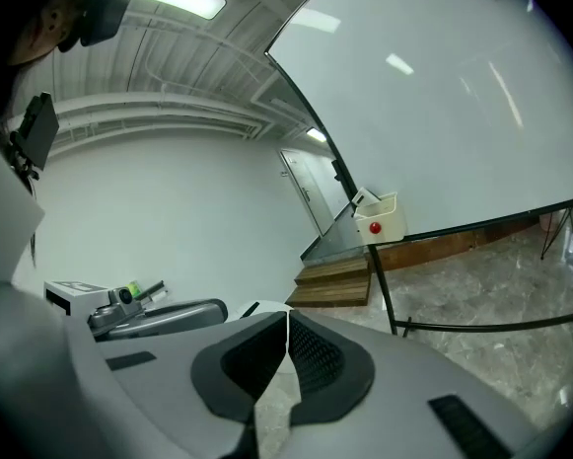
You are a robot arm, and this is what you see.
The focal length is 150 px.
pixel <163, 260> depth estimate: 100.6 cm
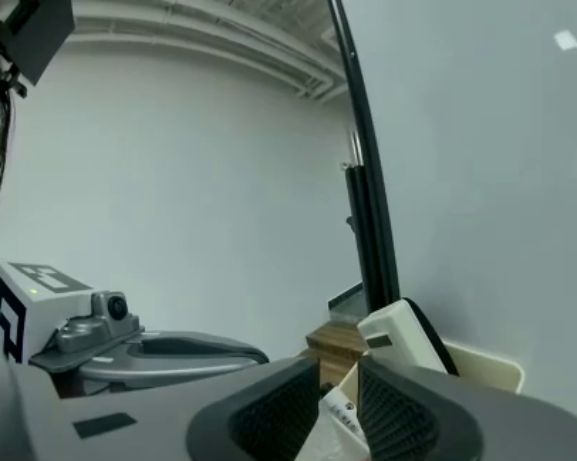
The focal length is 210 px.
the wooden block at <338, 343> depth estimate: 148.4 cm
